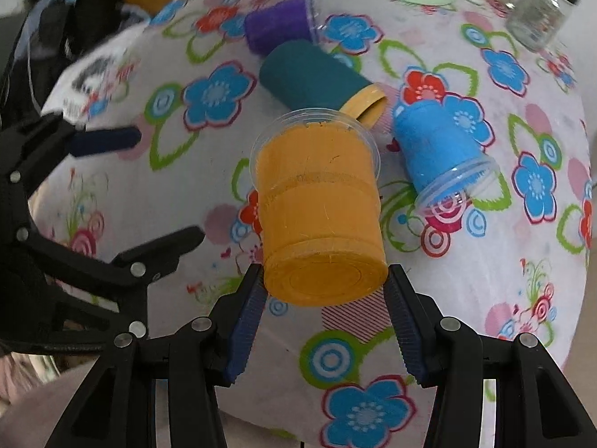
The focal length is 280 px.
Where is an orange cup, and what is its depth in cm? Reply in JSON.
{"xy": [321, 208], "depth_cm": 10.7}
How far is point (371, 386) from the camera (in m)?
0.195
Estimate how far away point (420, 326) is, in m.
0.077
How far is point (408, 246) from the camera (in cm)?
22.8
